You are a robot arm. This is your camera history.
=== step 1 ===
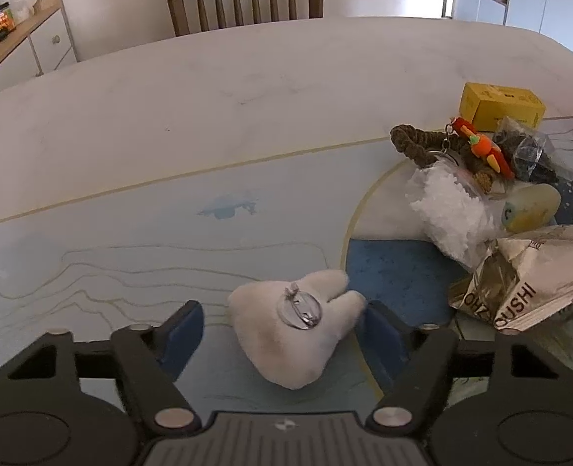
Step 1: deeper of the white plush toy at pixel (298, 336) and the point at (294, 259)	The point at (294, 259)
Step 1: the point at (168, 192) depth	23 cm
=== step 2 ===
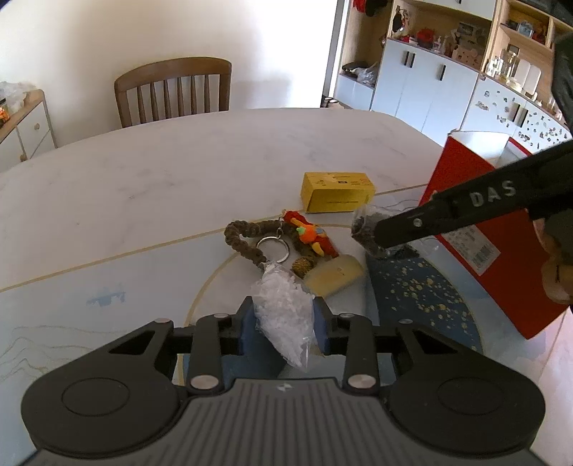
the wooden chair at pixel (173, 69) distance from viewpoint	77 cm
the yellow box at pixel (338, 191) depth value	25 cm
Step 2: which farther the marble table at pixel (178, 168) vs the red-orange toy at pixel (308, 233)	The marble table
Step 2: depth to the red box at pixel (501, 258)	20 cm
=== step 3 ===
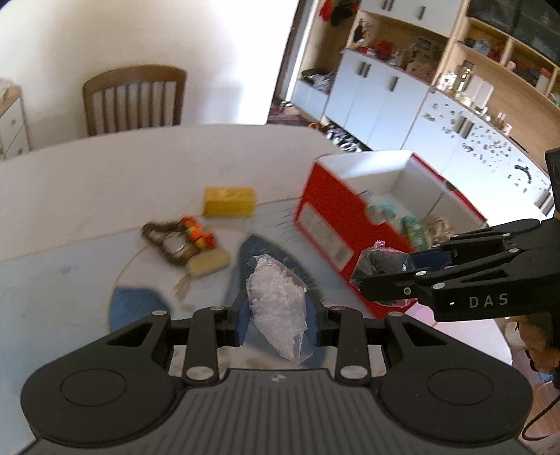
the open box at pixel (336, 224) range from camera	32 cm
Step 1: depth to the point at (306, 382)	13 cm
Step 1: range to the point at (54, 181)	24 cm
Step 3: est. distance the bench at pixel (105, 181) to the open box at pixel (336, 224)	36 cm
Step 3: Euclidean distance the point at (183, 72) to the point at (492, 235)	112 cm
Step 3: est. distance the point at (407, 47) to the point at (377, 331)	270 cm
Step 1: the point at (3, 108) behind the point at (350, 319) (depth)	21 cm
